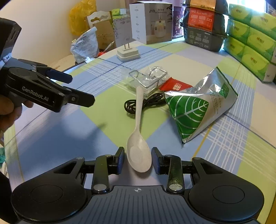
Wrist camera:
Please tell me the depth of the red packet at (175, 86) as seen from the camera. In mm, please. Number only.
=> 242
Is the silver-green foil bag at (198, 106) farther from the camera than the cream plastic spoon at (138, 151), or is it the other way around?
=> silver-green foil bag
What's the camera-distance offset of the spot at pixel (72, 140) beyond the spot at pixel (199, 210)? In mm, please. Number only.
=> 154
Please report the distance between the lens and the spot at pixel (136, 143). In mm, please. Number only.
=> 153
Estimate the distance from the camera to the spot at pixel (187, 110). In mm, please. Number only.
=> 179
